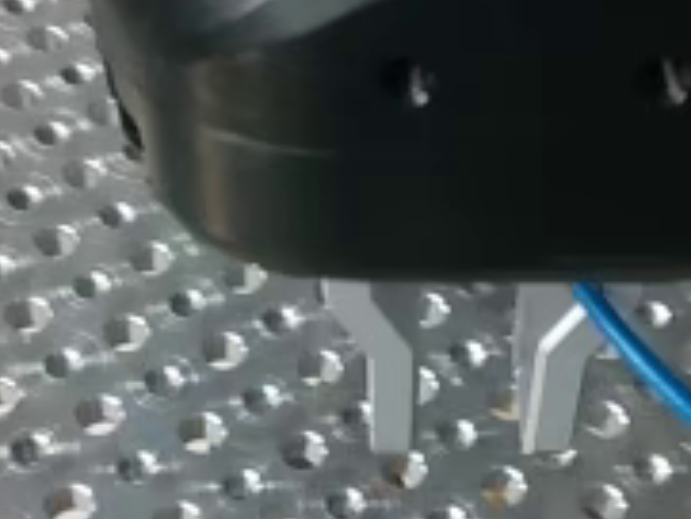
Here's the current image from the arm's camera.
[request] Find out if the point at x=364, y=509 is farther than 20 in from the camera
[reply] No
[request] How far from the camera would you say the point at x=204, y=368 is? Round it.
[reply] I'd estimate 9 in.
[request] What is the depth value of the point at x=196, y=299? Round it.
[reply] It's roughly 10 in from the lens.
[request] How far off is the point at x=13, y=345 from whoever took this picture? Round it.
[reply] It's 9 in away.
[request] please estimate depth for the point at x=227, y=513
Round it.
[reply] I'd say 8 in.
[request] Estimate the distance from the camera to the point at x=311, y=375. Round it.
[reply] Roughly 9 in.
[request] What distance is the point at x=196, y=303 from the camera at? Round it.
[reply] 10 in or so.
